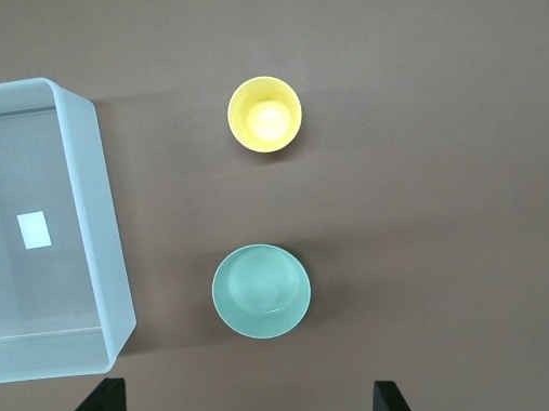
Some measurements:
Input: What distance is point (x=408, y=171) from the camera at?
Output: Looking through the camera, point (x=408, y=171) is about 52.2 centimeters away.
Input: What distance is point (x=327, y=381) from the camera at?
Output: Looking through the camera, point (x=327, y=381) is about 56.4 centimeters away.
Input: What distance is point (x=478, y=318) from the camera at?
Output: Looking through the camera, point (x=478, y=318) is about 54.4 centimeters away.
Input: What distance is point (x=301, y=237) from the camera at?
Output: Looking through the camera, point (x=301, y=237) is about 53.8 centimeters away.
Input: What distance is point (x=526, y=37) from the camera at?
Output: Looking through the camera, point (x=526, y=37) is about 49.7 centimeters away.
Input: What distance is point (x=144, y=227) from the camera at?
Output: Looking through the camera, point (x=144, y=227) is about 54.4 centimeters away.
